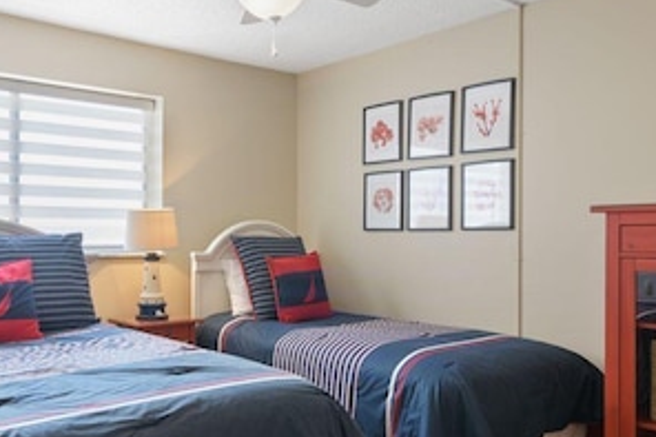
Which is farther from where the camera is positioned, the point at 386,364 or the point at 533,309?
the point at 533,309

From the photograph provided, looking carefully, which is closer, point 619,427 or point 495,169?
point 619,427

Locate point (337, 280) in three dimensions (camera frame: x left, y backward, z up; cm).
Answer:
(-3, -452, -44)

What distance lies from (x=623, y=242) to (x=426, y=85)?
1.65 m

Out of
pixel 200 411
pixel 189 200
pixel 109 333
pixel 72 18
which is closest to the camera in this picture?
pixel 200 411

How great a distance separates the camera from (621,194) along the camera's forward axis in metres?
3.31

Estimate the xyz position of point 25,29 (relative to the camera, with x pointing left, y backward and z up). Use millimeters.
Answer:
(1704, -3299, 1064)

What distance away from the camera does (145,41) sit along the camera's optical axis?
12.5 feet

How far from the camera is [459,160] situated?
3.88m

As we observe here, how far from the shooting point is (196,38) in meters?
3.80

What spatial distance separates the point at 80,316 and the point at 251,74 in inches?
91.7

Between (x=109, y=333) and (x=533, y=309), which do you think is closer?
(x=109, y=333)

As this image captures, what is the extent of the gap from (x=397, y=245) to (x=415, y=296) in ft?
1.12

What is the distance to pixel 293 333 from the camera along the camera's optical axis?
3324 millimetres

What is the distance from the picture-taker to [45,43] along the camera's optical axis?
133 inches

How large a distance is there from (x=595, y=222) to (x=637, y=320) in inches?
28.8

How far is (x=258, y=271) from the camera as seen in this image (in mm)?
3850

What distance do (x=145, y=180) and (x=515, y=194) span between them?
2.19m

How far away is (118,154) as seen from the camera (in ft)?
12.4

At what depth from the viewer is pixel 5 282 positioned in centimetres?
250

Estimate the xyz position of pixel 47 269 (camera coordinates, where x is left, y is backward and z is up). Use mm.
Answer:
(1353, -2816, -245)

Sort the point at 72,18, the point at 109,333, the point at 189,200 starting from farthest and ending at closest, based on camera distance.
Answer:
1. the point at 189,200
2. the point at 72,18
3. the point at 109,333

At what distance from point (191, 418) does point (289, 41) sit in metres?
2.84
